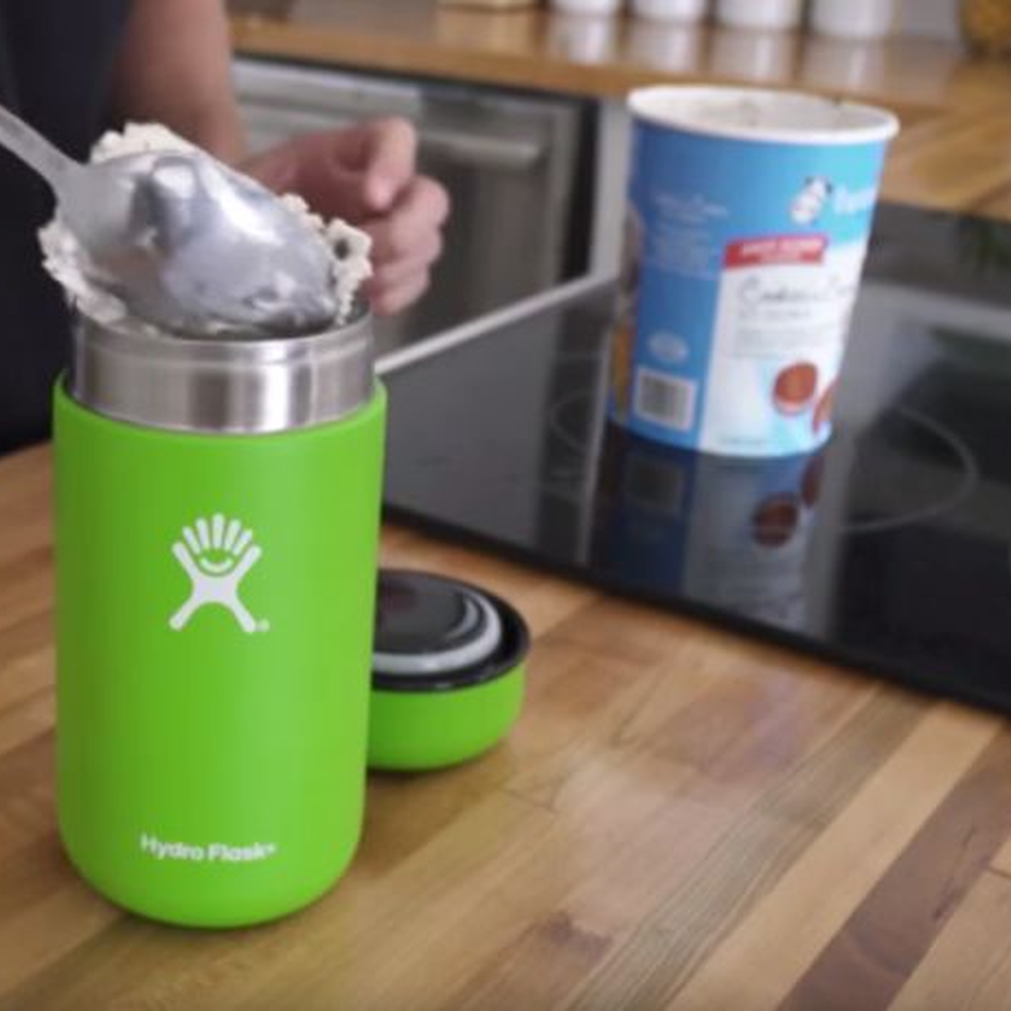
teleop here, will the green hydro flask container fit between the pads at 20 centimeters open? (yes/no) yes
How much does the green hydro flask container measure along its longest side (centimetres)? ~17.1 centimeters
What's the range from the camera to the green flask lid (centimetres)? ~85.6 centimeters
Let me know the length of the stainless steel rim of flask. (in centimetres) ~8.7 centimeters
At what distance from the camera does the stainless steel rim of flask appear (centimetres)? ~71.3 centimeters
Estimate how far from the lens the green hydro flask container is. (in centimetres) ~73.6 centimeters
